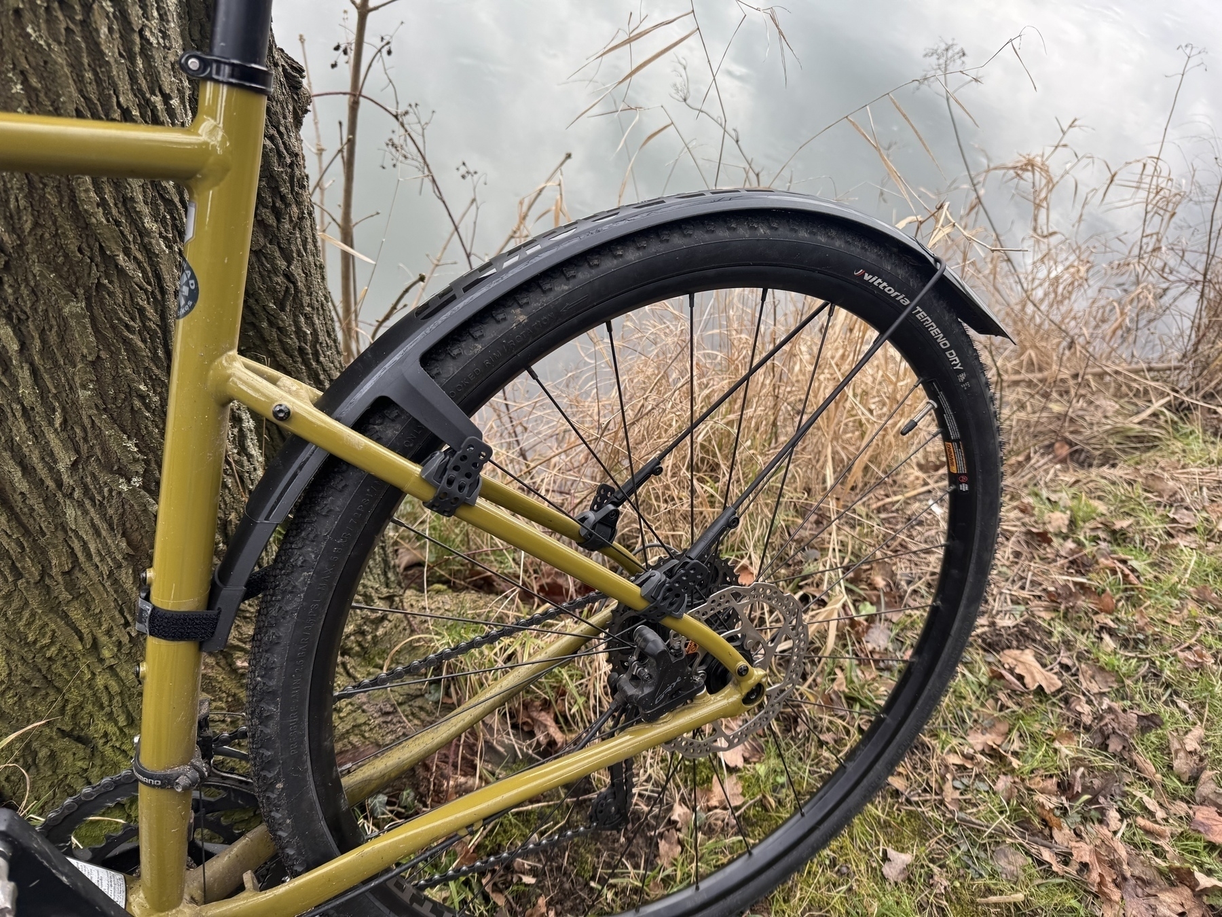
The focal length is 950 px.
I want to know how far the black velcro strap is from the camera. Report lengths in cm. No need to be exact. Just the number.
63

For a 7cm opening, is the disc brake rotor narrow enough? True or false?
false

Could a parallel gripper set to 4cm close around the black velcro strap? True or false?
true

